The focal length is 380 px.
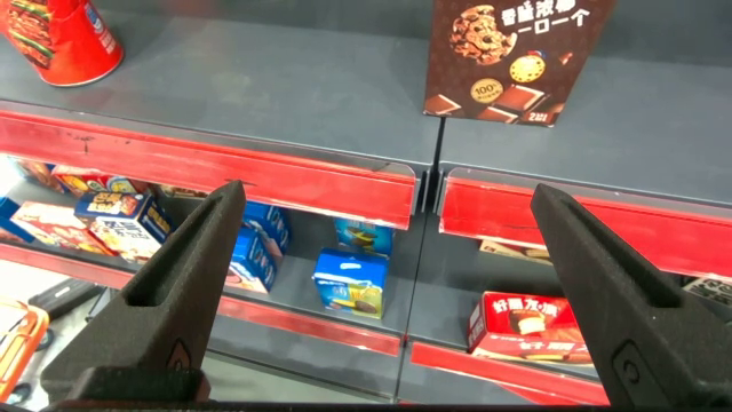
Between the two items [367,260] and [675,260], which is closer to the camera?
[675,260]

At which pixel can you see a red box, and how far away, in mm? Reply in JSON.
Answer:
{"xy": [516, 326], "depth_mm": 488}

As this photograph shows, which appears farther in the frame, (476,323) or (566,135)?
(476,323)

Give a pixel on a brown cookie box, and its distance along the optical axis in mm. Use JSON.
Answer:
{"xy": [516, 57], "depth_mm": 220}

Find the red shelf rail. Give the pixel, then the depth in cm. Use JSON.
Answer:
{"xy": [286, 172], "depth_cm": 26.8}

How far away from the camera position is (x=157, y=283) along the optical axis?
8.4cm

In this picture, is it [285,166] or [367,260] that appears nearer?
[285,166]

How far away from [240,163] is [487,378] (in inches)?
20.44

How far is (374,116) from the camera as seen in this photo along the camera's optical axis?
0.277 m

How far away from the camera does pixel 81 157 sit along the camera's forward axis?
0.308m

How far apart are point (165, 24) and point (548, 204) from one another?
0.394m

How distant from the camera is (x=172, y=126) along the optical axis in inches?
11.10

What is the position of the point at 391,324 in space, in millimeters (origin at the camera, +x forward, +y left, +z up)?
(606, -45, -194)

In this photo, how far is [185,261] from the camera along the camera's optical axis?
0.089 meters

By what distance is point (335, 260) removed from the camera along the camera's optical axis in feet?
1.729

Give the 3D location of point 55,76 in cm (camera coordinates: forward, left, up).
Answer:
(30.8, 25.5, 10.7)

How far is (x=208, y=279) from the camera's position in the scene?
9.5cm

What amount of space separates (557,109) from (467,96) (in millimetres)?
59

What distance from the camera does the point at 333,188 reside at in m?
0.266

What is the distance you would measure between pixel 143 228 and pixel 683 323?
64.5cm
